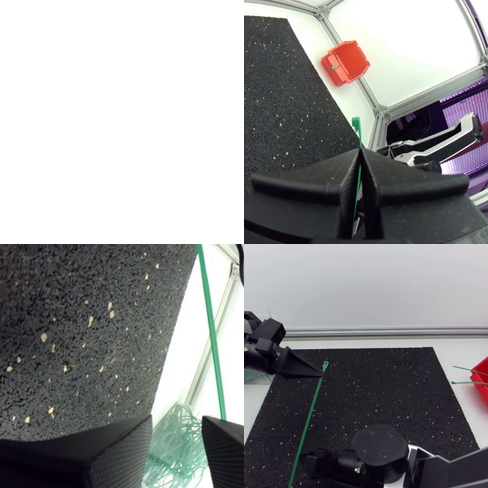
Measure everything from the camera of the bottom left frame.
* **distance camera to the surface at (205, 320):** 47.7cm.
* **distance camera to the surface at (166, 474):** 41.4cm.
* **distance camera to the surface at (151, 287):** 18.9cm.
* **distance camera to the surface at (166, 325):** 25.9cm.
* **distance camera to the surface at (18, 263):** 8.3cm.
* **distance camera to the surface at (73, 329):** 13.6cm.
